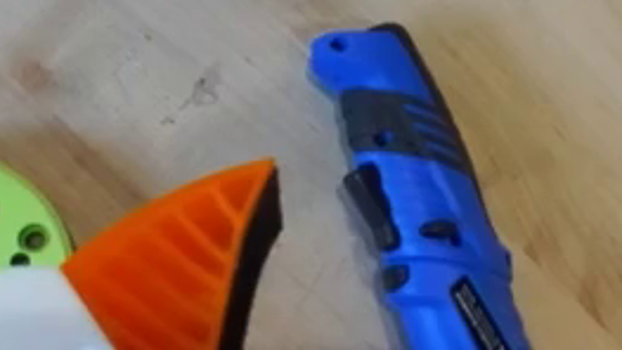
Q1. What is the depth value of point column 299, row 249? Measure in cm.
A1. The depth is 35.5 centimeters.

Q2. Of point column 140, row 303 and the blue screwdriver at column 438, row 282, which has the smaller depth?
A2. Point column 140, row 303.

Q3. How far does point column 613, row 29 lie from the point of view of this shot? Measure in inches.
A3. Roughly 16.0 inches.

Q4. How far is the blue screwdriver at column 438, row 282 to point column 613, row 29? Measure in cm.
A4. I get 17.0 centimeters.

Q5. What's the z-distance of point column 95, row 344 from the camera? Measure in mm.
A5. Roughly 127 millimeters.

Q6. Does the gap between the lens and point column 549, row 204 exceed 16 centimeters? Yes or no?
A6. Yes

